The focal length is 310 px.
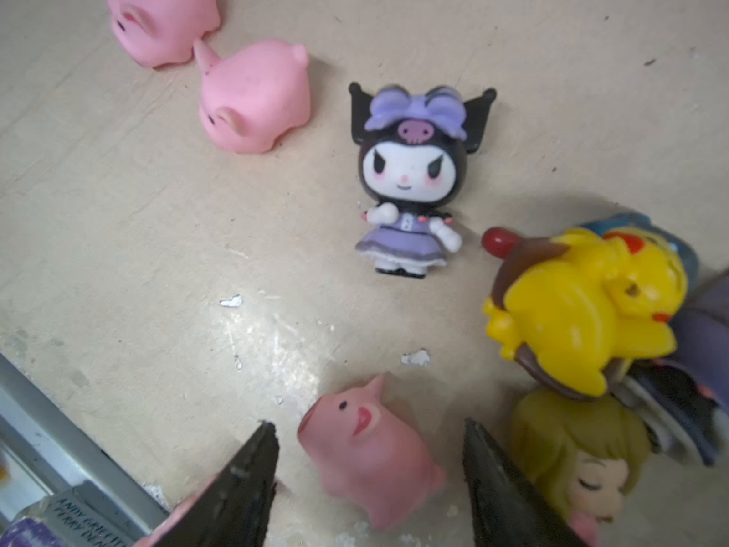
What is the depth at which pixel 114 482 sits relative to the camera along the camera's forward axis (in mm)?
139

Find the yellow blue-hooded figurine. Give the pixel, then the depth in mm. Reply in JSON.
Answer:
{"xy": [586, 308], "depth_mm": 73}

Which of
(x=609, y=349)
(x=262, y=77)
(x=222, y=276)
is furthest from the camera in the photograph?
(x=222, y=276)

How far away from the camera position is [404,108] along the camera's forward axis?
0.311 feet

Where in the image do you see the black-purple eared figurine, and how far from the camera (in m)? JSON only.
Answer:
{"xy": [406, 181], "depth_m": 0.095}

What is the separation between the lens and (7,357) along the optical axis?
14.7 centimetres

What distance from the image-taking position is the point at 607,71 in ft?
0.388

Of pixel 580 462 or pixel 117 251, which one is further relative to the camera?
pixel 117 251

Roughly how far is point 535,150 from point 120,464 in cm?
21.3

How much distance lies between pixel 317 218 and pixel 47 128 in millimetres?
142

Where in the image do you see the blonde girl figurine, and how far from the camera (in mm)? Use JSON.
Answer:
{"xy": [586, 450], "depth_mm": 83}

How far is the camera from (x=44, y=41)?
15.4 cm

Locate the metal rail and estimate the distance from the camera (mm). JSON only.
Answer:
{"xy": [23, 406], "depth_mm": 146}

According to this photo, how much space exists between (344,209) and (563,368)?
9.2cm

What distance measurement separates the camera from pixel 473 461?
8.7cm

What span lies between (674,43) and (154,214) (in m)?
0.224

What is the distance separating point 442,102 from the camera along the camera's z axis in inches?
3.62

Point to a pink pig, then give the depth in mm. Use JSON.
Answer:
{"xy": [367, 461], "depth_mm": 94}

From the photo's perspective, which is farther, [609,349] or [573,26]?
[573,26]

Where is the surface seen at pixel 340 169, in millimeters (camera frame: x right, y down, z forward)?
(-10, -41, 130)

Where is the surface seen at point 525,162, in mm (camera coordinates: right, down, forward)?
(64, -42, 120)

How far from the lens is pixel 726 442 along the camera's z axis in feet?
0.272
